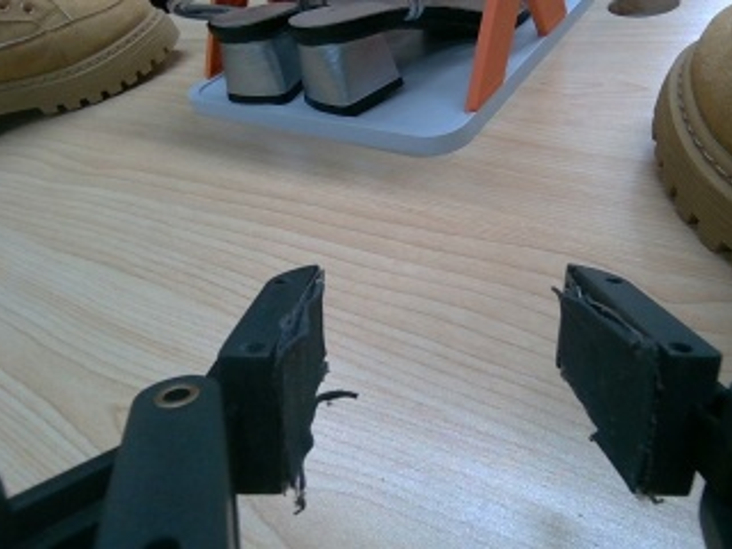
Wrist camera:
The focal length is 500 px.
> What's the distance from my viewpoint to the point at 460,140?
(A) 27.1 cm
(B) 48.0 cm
A
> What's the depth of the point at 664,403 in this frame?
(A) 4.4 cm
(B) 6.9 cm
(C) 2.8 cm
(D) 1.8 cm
B
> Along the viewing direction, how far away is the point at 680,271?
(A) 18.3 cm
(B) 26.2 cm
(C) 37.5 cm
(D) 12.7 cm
A
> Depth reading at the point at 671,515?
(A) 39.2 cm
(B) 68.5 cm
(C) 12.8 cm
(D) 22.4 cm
C
